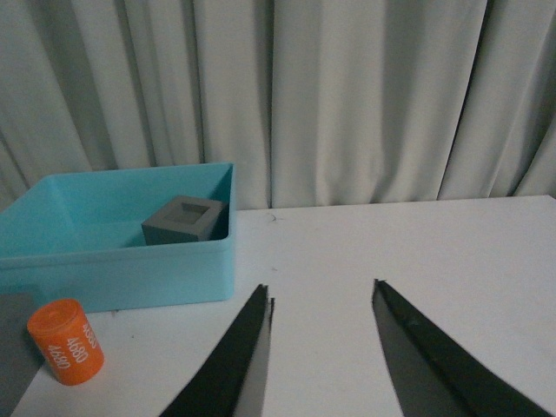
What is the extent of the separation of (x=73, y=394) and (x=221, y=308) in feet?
0.58

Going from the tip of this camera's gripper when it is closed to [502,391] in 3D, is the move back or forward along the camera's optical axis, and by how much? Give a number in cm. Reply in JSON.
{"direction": "back", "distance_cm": 4.0}

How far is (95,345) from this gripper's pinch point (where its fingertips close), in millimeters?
354

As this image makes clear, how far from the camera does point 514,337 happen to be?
0.40 meters

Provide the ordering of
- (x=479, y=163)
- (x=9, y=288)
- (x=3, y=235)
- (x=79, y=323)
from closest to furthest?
(x=79, y=323), (x=9, y=288), (x=3, y=235), (x=479, y=163)

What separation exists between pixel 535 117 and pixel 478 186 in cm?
14.4

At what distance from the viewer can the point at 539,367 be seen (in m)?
0.37

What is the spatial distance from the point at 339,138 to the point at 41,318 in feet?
1.59

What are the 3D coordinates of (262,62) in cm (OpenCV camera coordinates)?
(-2.4, -23.0, 52.9)

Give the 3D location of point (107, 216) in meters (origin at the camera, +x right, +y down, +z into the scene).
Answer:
(-0.311, 0.007, 0.626)

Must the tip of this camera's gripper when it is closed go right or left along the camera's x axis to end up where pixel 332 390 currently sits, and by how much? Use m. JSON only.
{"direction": "right", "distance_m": 0.047}

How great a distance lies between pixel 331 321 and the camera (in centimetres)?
42.7

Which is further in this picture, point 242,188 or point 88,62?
point 242,188

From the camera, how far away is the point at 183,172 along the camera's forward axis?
0.59 meters

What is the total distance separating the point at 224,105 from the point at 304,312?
0.34m

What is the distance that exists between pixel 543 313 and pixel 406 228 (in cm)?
22.5

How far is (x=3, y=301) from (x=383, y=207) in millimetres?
582

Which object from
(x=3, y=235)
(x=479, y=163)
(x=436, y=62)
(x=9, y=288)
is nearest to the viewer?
(x=9, y=288)

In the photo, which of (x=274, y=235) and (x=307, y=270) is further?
(x=274, y=235)

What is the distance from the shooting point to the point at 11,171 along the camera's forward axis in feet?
1.96

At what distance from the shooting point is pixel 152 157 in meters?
0.60

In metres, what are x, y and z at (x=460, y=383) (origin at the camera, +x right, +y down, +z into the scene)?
(0.033, 0.031, 0.062)

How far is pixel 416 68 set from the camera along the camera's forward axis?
20.61 inches

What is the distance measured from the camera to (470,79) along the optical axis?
541 mm

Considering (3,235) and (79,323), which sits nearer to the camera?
(79,323)

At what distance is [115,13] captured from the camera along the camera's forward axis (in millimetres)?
473

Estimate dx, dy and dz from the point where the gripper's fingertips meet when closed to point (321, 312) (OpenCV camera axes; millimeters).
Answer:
(47, 105, 341)
